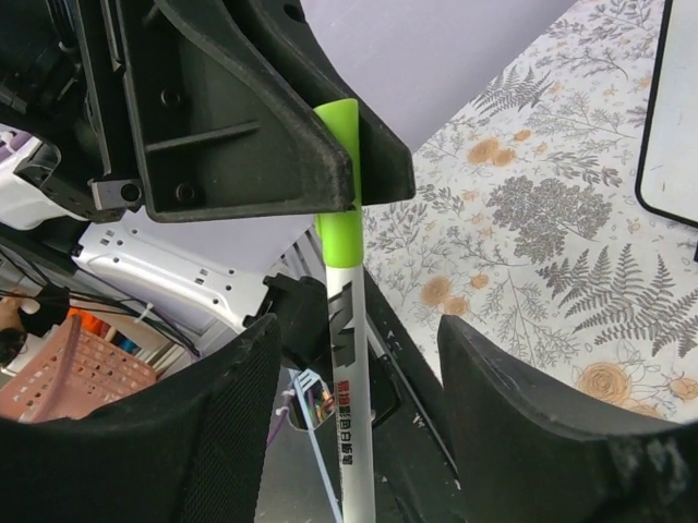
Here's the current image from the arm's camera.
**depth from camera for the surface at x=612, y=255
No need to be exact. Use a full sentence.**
Relative to the camera, the surface at x=612, y=255 sits at a depth of 432 mm.

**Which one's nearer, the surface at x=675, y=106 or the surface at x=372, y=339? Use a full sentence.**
Weighing the surface at x=675, y=106 against the surface at x=372, y=339 for camera distance, the nearer is the surface at x=675, y=106.

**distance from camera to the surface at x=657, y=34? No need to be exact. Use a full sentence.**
The z-distance from the camera to the surface at x=657, y=34 is 551 mm.

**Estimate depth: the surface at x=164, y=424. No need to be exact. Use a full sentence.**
In camera coordinates, the surface at x=164, y=424 has a depth of 66 mm.

